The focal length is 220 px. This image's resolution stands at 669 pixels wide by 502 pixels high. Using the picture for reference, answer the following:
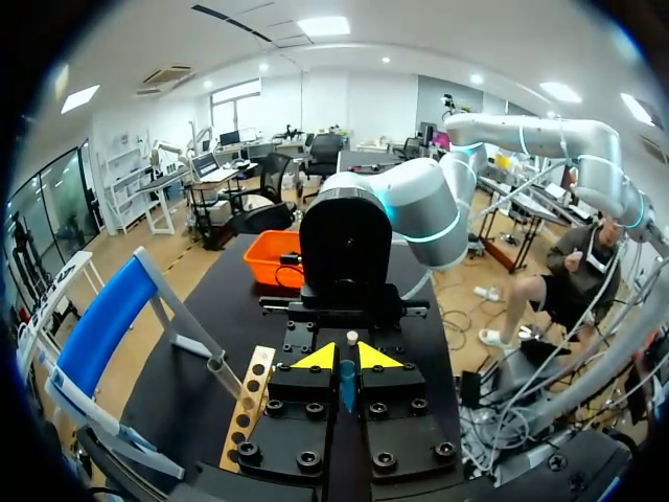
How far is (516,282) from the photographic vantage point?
1063 millimetres

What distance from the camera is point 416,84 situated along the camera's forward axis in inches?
141.70

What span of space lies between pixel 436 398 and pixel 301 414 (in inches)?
15.17

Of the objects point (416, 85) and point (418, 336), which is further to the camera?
point (416, 85)

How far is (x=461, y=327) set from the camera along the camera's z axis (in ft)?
4.527

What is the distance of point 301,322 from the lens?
0.546ft

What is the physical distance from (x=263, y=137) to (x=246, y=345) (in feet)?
18.477

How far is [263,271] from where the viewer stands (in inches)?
21.55

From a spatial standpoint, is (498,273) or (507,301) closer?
(507,301)

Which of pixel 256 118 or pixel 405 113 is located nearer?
pixel 405 113

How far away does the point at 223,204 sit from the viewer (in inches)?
90.93

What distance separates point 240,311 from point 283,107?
5.418 meters

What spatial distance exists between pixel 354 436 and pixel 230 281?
51.4cm

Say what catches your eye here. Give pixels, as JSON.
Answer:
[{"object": "tube", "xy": [347, 386]}]

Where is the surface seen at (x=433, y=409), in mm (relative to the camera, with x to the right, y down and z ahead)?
(161, 271, 319)

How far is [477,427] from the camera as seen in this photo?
0.678 metres

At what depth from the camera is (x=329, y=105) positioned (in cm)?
407.1

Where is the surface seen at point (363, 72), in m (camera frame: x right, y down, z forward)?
(0.383, -4.152, 3.547)
